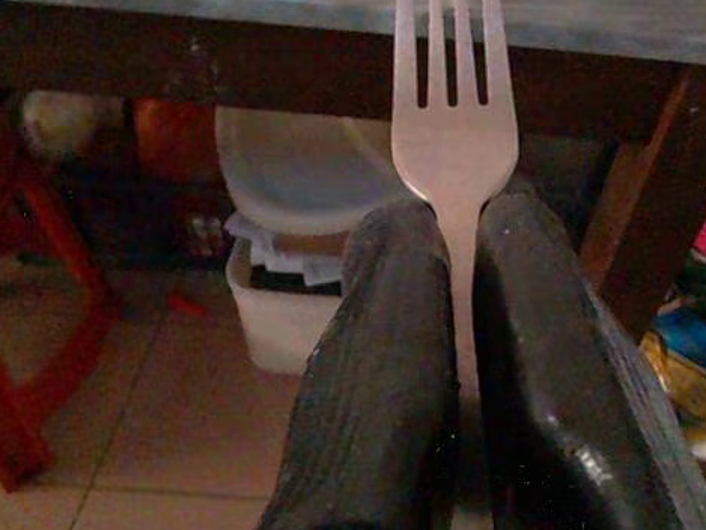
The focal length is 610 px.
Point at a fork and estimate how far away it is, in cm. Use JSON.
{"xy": [455, 149], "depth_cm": 10.7}
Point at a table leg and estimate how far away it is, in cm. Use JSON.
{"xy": [661, 187], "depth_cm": 42.8}
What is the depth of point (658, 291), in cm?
48.6
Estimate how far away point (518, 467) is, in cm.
6.2
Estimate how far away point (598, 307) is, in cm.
6.8
